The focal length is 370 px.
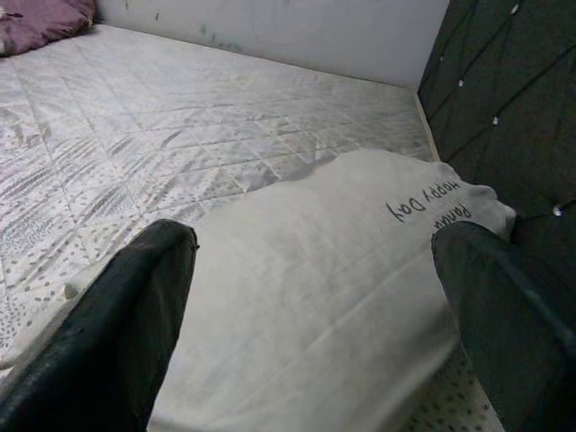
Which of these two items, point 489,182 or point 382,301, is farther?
point 489,182

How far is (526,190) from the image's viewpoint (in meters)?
0.55

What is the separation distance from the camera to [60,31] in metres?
1.20

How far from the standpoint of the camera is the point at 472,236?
8.9 centimetres

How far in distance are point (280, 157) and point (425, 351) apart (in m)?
0.56

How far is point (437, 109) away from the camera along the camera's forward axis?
103.5 centimetres

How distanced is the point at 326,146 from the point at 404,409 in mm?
678

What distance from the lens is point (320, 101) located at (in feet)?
3.67

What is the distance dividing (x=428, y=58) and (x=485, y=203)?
91.6 centimetres

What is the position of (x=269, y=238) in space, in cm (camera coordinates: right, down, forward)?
(-1.9, 2.5, 37.6)

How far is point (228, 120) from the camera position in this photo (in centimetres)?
92.9

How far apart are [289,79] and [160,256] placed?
48.80 inches

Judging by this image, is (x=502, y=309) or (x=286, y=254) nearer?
(x=502, y=309)

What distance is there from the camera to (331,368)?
0.963 ft

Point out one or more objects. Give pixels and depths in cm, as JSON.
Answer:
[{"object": "pillow", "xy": [315, 298], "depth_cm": 32.9}]

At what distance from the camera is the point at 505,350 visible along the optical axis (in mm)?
73

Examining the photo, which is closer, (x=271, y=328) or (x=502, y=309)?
(x=502, y=309)

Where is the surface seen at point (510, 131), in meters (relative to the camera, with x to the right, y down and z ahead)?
(0.382, -0.141, 0.627)
